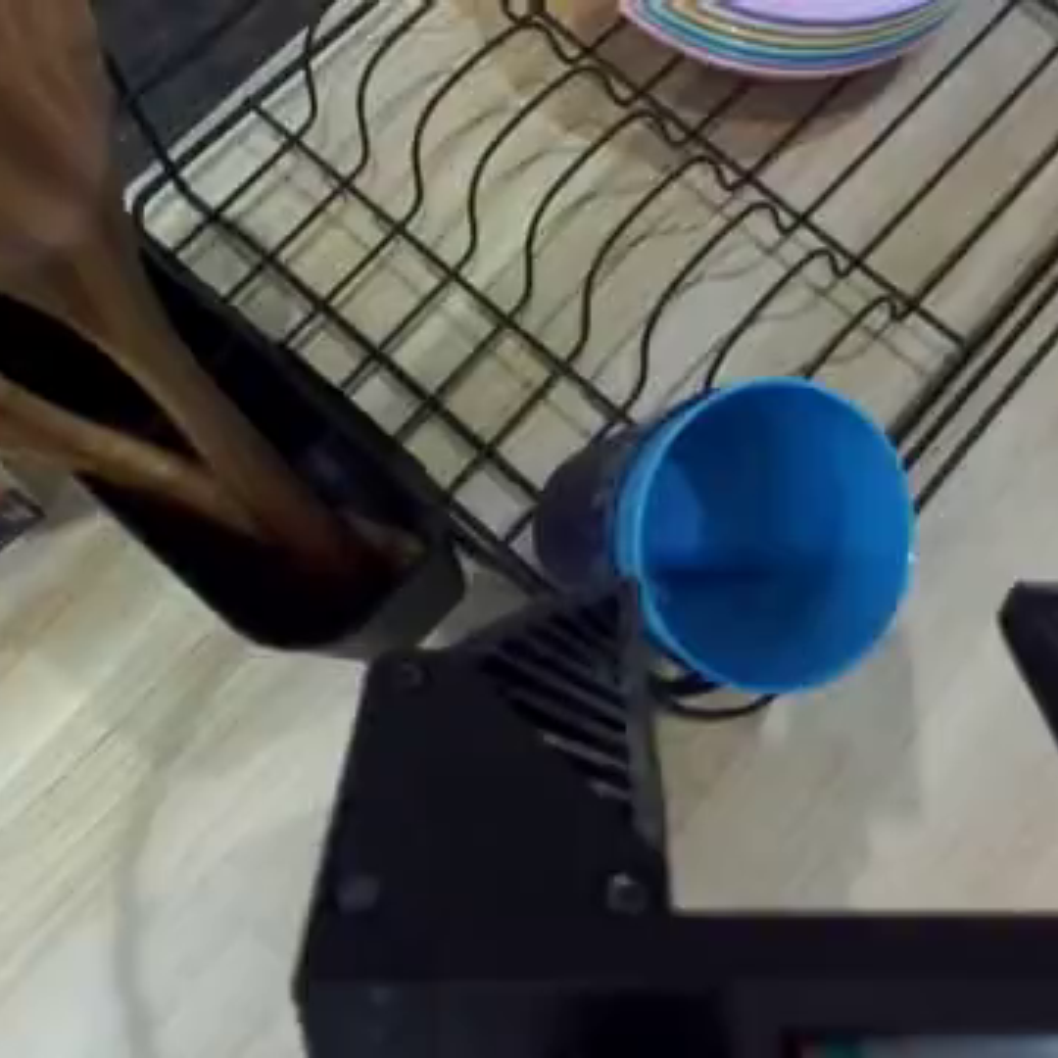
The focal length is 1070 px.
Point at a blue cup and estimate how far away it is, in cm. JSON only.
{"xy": [739, 504], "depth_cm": 34.0}
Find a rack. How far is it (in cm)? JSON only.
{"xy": [548, 224], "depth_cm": 42.2}
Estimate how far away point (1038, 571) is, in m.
0.400
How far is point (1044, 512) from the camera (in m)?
0.406
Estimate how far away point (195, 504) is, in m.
0.272
